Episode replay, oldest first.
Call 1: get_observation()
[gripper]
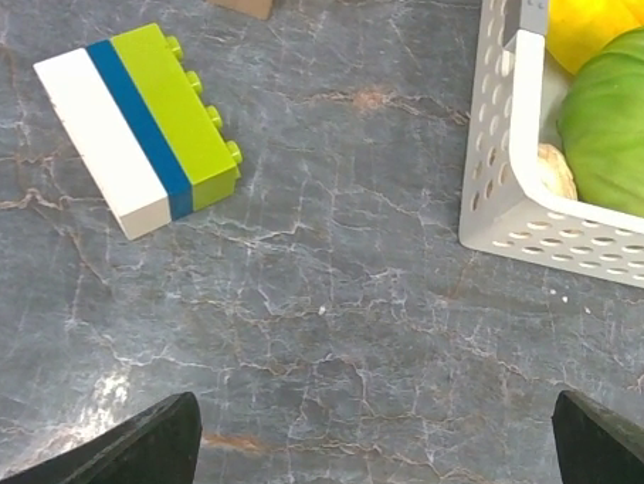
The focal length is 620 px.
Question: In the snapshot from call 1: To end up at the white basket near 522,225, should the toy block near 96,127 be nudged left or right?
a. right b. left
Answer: a. right

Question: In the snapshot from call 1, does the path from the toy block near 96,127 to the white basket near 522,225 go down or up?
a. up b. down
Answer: b. down

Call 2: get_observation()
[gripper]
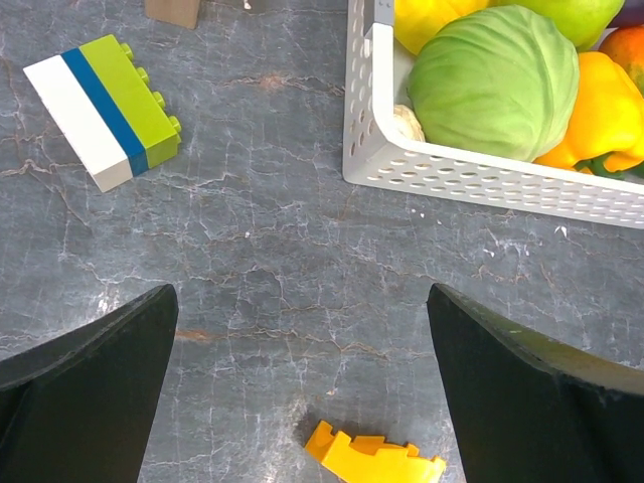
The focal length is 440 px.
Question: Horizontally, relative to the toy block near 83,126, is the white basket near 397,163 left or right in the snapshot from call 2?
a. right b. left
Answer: a. right

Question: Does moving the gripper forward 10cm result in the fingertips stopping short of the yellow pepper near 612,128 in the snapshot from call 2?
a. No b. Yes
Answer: b. Yes

